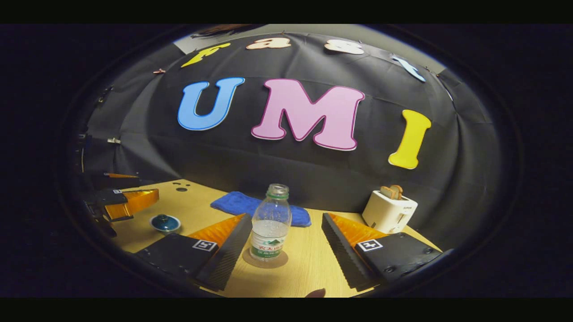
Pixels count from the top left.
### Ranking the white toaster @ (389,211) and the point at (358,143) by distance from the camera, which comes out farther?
The point at (358,143) is deeper.

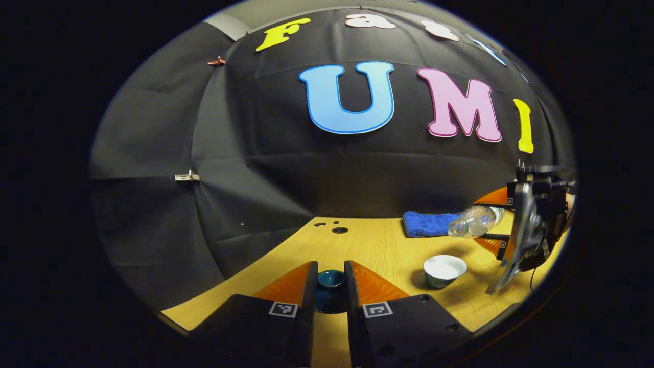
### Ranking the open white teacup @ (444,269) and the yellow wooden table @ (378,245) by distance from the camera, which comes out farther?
The yellow wooden table is deeper.

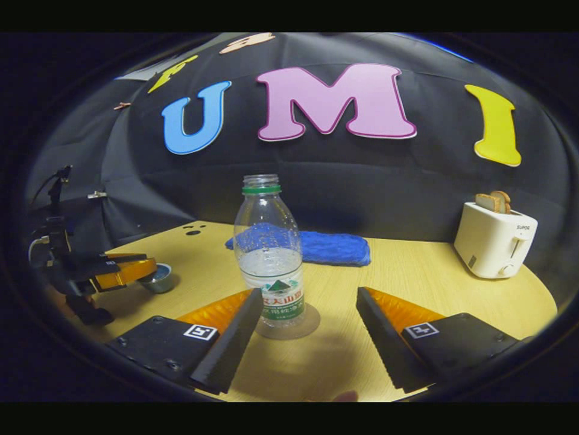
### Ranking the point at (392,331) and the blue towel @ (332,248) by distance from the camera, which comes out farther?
The blue towel @ (332,248) is deeper.

